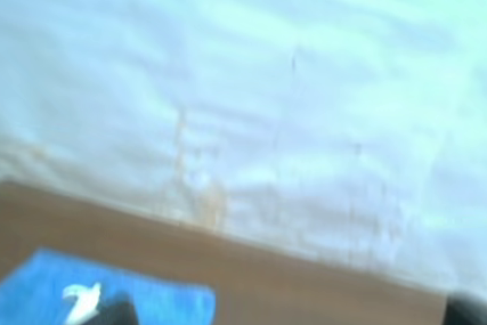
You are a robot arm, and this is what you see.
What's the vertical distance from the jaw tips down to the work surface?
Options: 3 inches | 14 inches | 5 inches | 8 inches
14 inches
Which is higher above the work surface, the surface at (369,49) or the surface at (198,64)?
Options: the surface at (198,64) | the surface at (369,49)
the surface at (369,49)
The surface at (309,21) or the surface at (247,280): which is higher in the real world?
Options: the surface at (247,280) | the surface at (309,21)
the surface at (309,21)
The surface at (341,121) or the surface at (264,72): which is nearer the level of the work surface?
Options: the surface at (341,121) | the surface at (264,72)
the surface at (341,121)
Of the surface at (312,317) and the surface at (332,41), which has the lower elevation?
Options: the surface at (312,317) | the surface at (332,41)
the surface at (312,317)
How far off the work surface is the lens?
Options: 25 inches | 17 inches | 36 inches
17 inches
